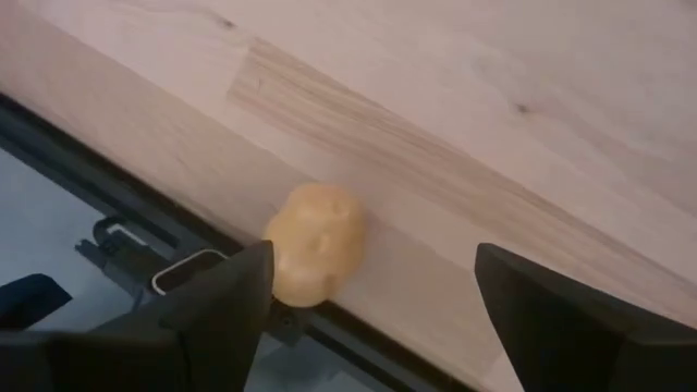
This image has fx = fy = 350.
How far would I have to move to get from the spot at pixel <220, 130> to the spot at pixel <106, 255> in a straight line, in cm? About 8.0 centimeters, straight-line.
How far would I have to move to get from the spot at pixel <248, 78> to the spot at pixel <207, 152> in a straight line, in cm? About 4.5 centimeters, straight-line.
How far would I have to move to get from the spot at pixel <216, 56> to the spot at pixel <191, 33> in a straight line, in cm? About 1.9 centimeters, straight-line.
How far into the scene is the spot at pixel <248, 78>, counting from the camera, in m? 0.181 meters, roughly.
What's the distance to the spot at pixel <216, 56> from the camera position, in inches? I'd say 7.2 inches.
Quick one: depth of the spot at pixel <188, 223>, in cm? I'd say 19.2 centimeters.
